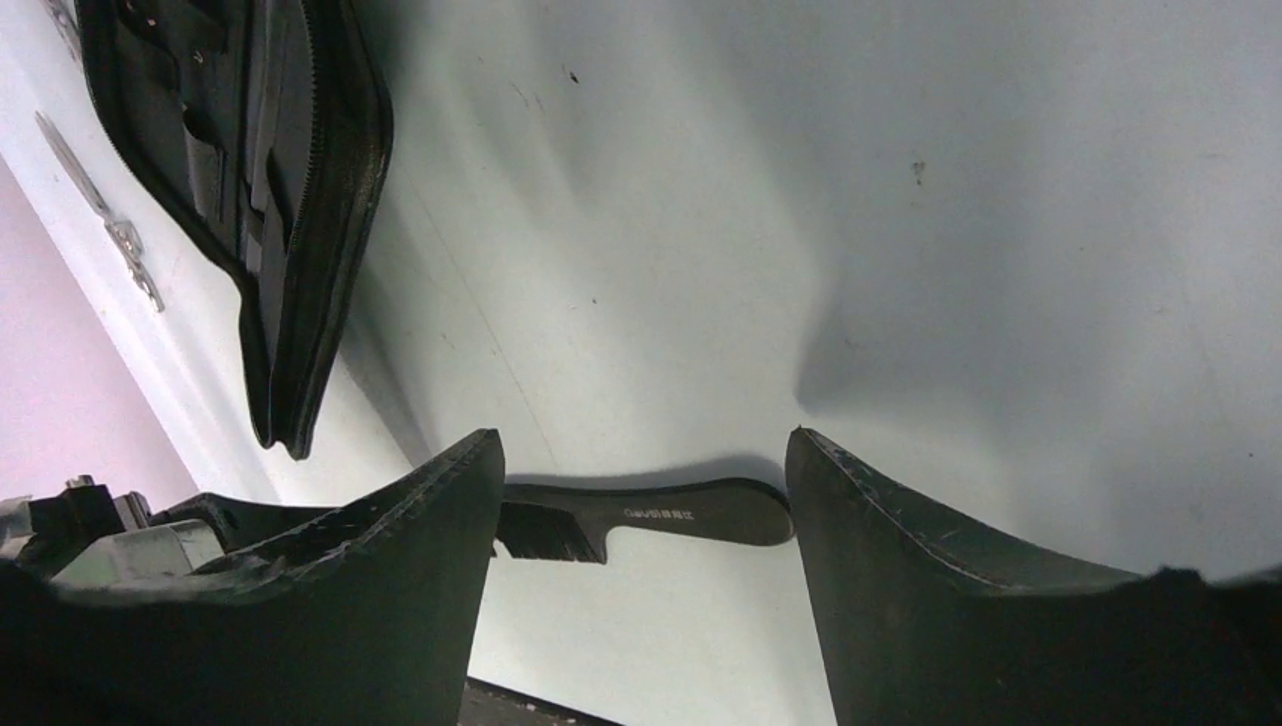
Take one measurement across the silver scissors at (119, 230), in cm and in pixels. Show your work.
Physical span ≈ 15.5 cm
Edge pixels: (52, 122), (161, 298)
Span in the image = √((161 − 52)² + (298 − 122)²) = 207 px
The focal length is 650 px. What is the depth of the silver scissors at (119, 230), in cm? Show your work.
Depth = focal length × physical span / span in the image = 650 × 15.5 / 207 = 48.7 cm
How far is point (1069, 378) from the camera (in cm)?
11.6
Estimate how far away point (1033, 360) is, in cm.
11.8
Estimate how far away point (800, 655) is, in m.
0.193
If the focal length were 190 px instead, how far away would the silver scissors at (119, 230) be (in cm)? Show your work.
Depth = focal length × physical span / span in the image = 190 × 15.5 / 207 = 14.2 cm
